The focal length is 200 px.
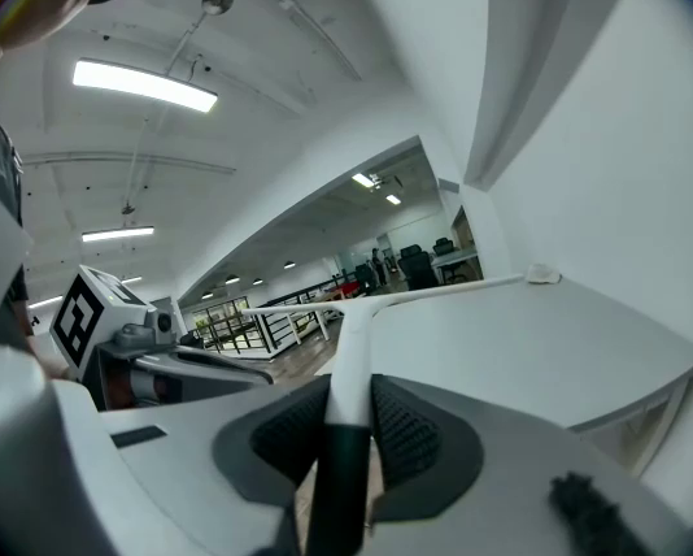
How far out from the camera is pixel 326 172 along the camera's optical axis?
2.204m

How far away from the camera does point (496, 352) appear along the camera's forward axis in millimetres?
395

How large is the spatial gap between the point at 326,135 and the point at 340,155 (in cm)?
36.2

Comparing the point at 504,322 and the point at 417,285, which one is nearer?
the point at 504,322

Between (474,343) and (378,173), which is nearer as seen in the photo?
(474,343)

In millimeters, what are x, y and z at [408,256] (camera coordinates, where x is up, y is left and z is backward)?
(334, -955, -2939)

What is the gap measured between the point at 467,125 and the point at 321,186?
1.840m

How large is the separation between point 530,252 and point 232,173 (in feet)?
13.599

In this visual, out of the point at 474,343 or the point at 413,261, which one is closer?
the point at 474,343

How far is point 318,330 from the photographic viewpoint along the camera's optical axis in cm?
443.5

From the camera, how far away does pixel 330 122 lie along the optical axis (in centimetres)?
203.6

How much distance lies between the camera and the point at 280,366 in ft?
9.387

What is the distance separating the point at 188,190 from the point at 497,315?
468.3 centimetres

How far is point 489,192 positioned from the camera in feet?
4.222

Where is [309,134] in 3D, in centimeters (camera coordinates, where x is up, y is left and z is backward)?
(185.9, 49.3, -220.1)

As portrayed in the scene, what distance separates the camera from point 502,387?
0.933ft

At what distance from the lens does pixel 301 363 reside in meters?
2.793

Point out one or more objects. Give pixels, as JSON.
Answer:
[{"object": "handle", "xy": [349, 381]}]
